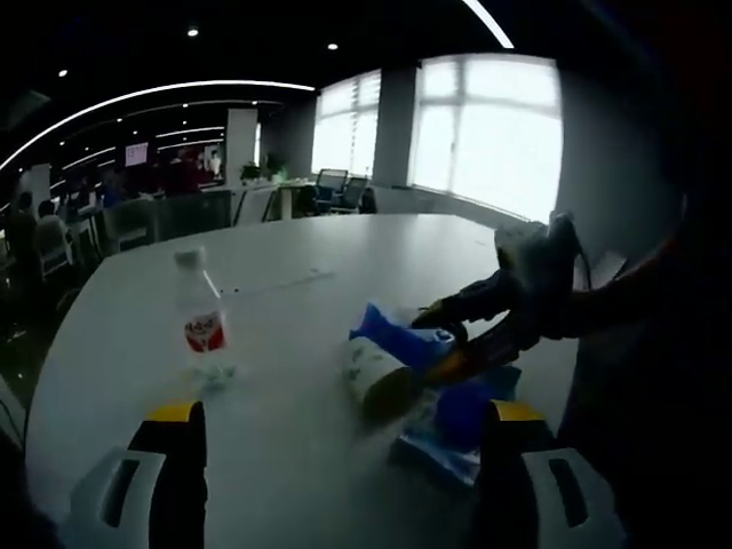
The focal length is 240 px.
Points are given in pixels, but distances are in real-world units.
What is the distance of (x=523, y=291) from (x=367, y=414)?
21.6cm

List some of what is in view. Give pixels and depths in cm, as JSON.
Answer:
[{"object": "wipes packet", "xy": [452, 429], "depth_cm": 23.1}]

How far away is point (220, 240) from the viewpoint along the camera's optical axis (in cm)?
76.6

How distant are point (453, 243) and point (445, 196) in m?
1.906

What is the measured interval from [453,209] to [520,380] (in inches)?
102.65

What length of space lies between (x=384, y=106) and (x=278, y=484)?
3.773 metres

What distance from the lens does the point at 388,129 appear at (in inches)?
110.44

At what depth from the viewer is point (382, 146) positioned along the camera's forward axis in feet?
9.787

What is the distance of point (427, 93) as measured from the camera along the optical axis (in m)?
2.246

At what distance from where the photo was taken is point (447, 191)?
8.415 feet

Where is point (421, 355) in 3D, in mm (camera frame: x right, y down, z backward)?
(86, 86, -300)

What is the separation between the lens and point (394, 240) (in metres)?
0.874

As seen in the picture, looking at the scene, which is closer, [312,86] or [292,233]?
[292,233]

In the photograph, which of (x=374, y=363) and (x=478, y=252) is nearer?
(x=374, y=363)

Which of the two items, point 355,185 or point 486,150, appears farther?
point 355,185

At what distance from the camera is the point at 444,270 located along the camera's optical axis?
0.674 m

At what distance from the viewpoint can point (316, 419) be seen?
25.0 cm

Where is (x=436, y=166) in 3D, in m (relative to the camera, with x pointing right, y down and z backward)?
(0.992, -1.503, -2.581)
